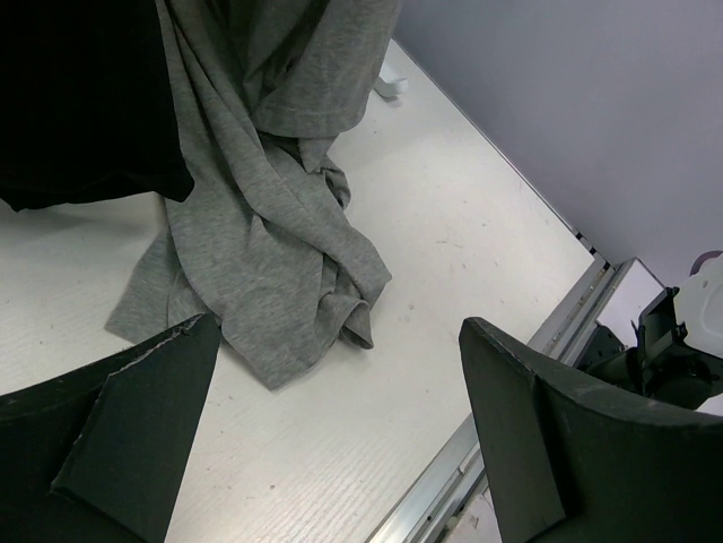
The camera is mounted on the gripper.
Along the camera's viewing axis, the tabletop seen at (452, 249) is 49.6 centimetres out.
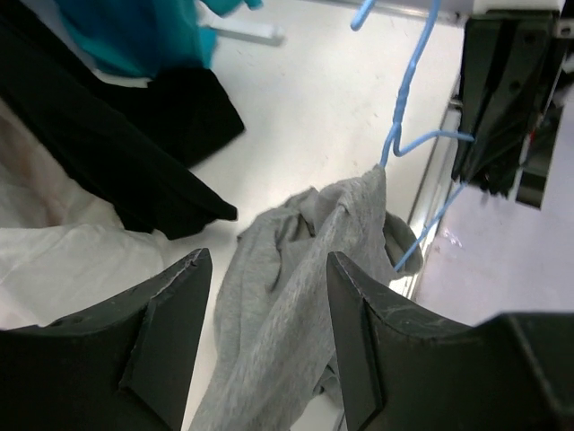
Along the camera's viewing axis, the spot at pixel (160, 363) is 9.3 centimetres out.
